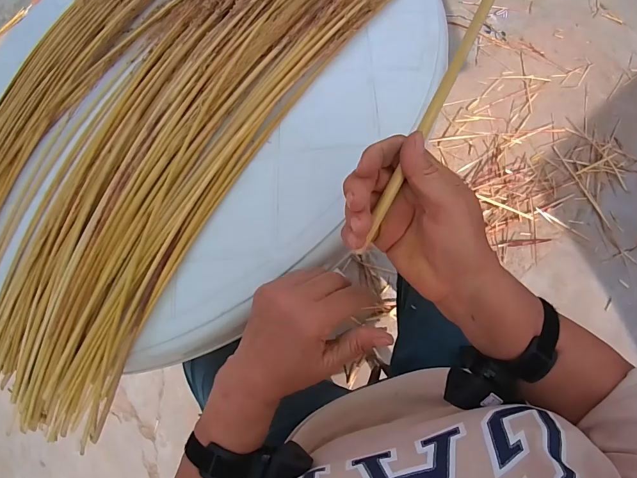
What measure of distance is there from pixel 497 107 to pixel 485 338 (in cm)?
116.5

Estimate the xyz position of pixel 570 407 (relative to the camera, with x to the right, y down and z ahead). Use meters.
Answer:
(0.206, 0.140, 0.254)

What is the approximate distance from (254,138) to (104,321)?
0.749ft

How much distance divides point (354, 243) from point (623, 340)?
3.731 feet

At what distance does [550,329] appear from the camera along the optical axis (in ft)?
0.843

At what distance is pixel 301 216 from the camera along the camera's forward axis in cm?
35.7

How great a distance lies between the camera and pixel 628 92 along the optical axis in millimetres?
1165

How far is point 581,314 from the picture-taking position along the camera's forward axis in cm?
94.2

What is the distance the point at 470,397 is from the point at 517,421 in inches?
2.00

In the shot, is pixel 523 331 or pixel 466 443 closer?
pixel 466 443

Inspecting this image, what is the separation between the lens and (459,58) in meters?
0.234

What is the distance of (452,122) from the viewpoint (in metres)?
1.163

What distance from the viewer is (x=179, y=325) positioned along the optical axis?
0.340 metres

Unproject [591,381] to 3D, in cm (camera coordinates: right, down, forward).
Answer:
(21.9, 11.6, 24.7)

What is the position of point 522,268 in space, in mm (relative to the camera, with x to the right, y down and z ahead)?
(577, 81, 1008)

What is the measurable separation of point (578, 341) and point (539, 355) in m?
0.044

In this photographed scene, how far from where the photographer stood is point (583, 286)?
0.971m

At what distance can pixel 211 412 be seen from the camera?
0.291m

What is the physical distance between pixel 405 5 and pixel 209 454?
0.527 m
